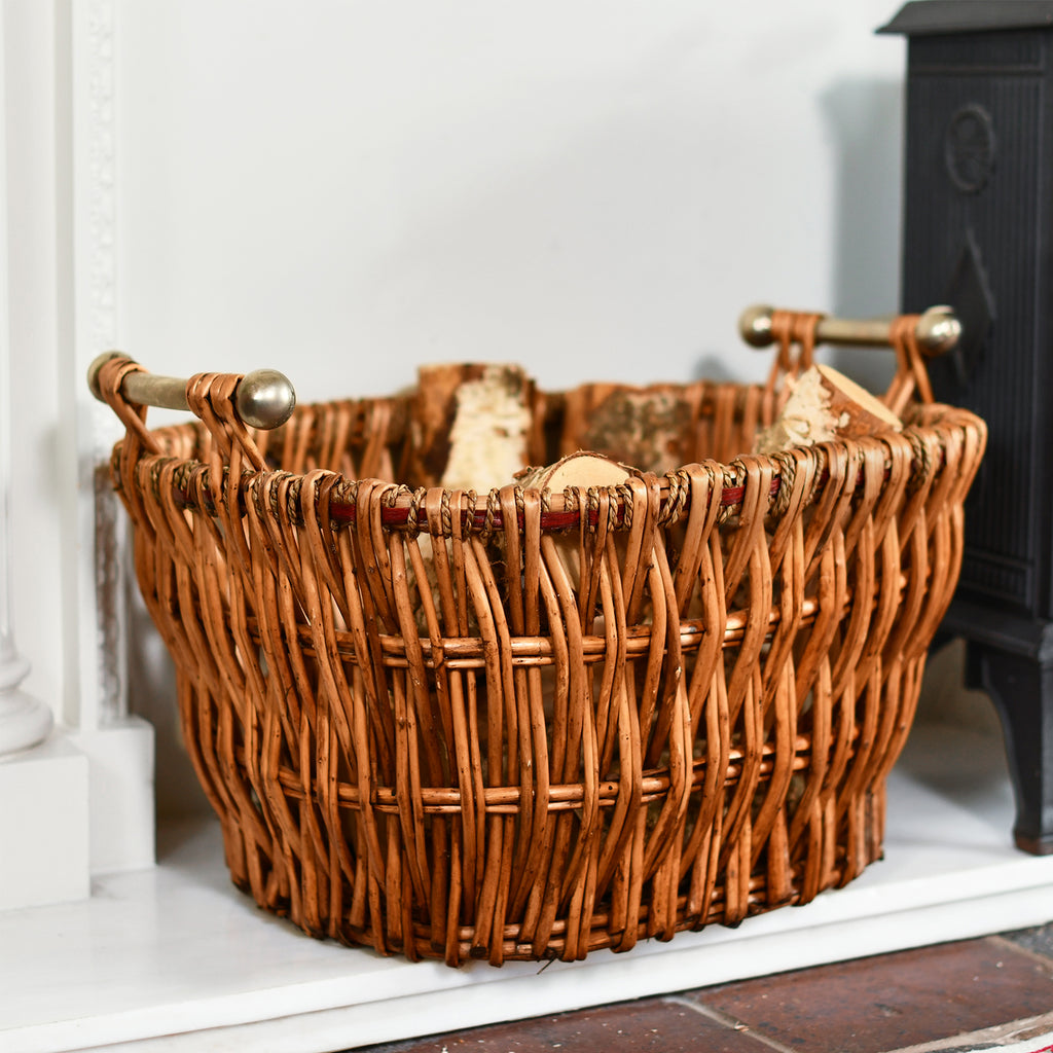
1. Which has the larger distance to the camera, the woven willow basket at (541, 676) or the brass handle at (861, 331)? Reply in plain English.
Between the brass handle at (861, 331) and the woven willow basket at (541, 676), the one that lies farther from the camera is the brass handle.
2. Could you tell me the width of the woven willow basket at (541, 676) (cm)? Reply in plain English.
The estimated width of the woven willow basket at (541, 676) is 43.1 centimeters.
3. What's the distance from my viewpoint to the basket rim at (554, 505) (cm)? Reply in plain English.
Relative to the camera, the basket rim at (554, 505) sits at a depth of 113.5 centimeters.
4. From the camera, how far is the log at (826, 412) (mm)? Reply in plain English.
From the viewpoint of this photo, the log at (826, 412) is 1349 millimeters away.
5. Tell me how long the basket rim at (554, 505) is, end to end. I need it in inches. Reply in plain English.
The estimate for the length of the basket rim at (554, 505) is 17.9 inches.
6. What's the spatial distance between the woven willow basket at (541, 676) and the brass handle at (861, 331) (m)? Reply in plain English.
Going straight from the woven willow basket at (541, 676) to the brass handle at (861, 331) covers 0.444 meters.
